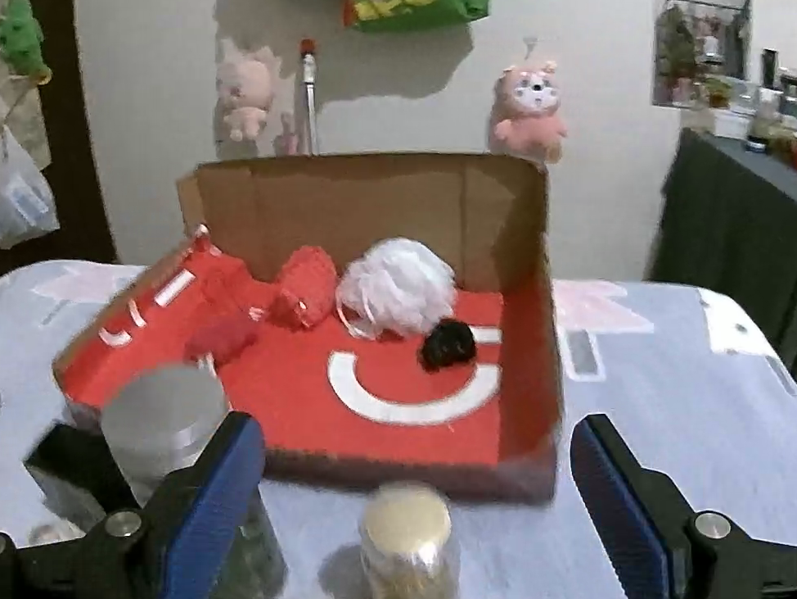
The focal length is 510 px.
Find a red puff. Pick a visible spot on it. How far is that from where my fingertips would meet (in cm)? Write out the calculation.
Where the fingertips would meet: pixel (418, 428), depth: about 12.9 cm
Red puff: pixel (306, 281), depth: about 44.2 cm
Ahead = object depth - fingertip depth = 44.2 - 12.9 = 31.3 cm
Right of the fingertips: about -9.6 cm
Down from the fingertips: about -4.3 cm
Straight-line distance = sqrt(ahead^2 + right^2 + down^2) = sqrt(31.3^2 + (-9.6)^2 + (-4.3)^2) = 33.0 cm
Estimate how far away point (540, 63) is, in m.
1.16
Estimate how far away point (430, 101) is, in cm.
125.6
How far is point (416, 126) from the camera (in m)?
1.30
